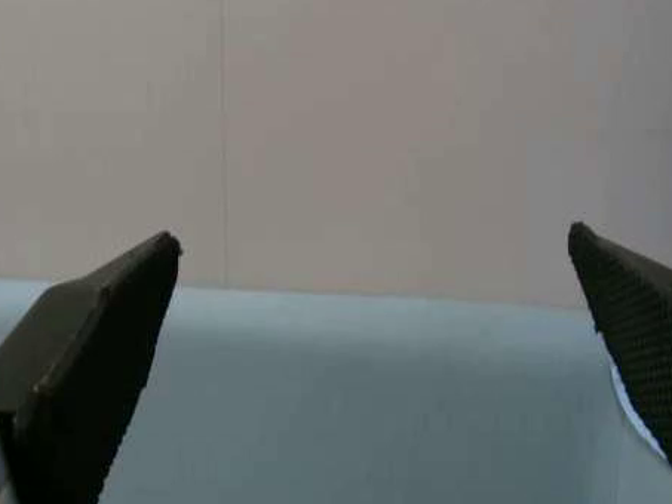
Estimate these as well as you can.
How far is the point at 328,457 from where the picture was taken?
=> 69.1 cm.
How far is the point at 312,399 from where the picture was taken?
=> 69.3 cm.
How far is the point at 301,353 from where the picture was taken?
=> 70.3 cm.
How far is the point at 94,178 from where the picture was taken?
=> 80.4 cm.
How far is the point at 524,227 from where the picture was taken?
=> 67.2 cm.
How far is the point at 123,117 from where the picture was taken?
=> 79.1 cm.
